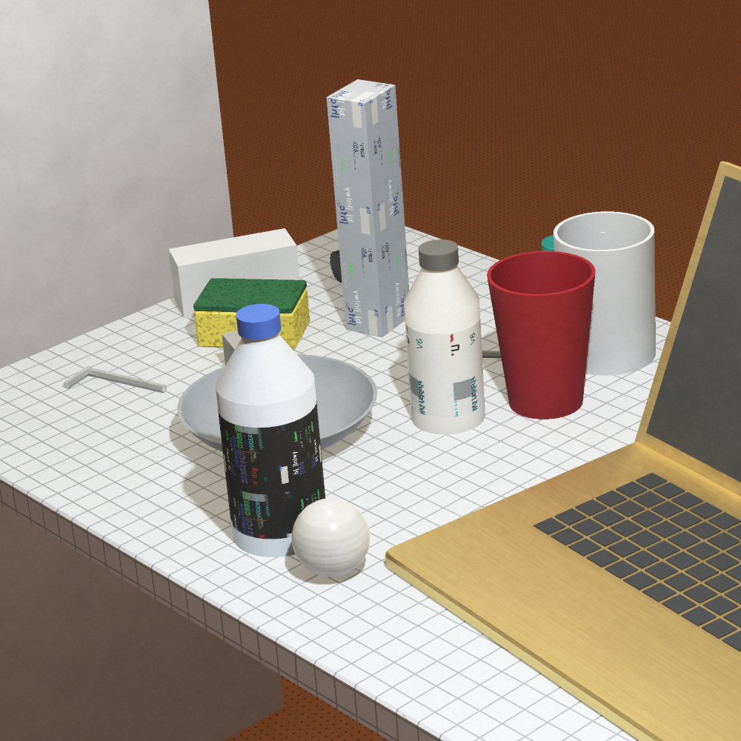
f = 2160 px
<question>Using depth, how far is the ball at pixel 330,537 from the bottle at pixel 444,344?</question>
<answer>23 centimeters</answer>
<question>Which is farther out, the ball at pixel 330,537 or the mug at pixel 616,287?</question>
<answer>the mug</answer>
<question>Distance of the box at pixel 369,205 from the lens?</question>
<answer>178 centimeters</answer>
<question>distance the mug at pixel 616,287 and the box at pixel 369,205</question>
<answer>22 centimeters</answer>
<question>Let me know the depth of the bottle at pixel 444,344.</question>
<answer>164 centimeters</answer>
